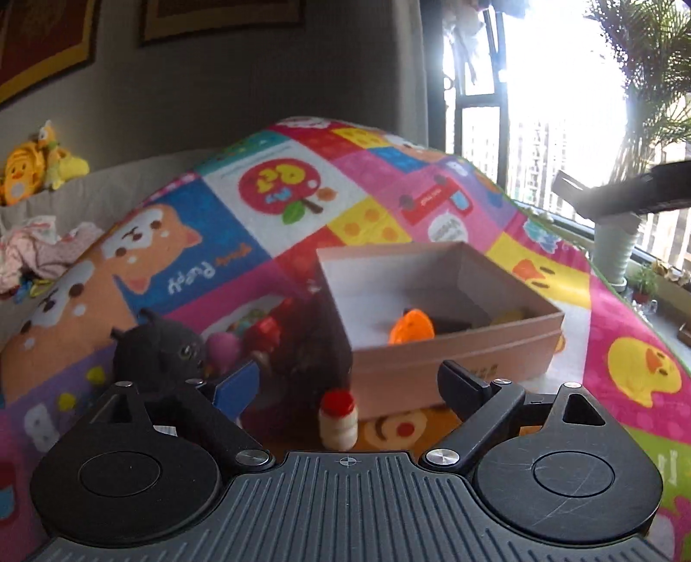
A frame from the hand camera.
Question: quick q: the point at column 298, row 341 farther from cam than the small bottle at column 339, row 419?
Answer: yes

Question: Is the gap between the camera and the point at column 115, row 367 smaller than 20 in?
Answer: yes

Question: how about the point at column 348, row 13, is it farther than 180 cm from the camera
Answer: no

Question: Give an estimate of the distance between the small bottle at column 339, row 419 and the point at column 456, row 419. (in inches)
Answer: 3.9 in

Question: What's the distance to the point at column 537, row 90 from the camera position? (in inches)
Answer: 81.5 in

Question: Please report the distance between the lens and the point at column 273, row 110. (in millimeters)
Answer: 1117 mm

